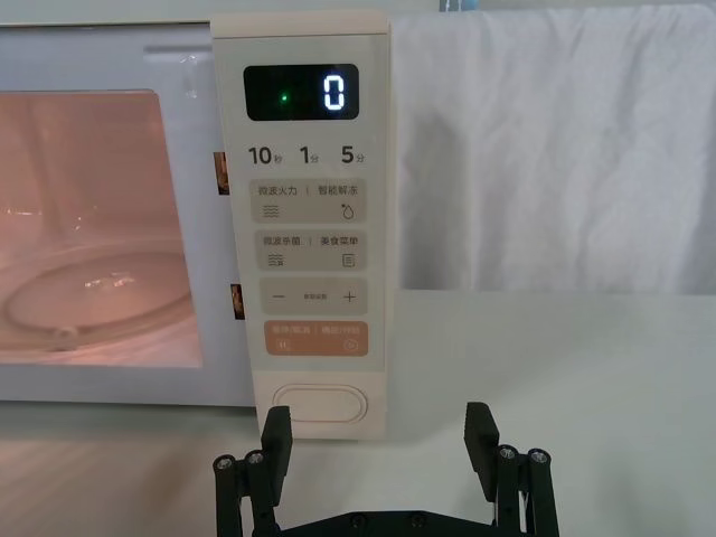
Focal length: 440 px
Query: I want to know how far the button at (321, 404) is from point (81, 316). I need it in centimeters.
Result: Straight line: 22.9 centimeters.
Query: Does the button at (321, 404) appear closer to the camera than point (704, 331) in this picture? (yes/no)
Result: Yes.
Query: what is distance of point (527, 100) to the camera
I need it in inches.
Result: Its depth is about 20.0 inches.
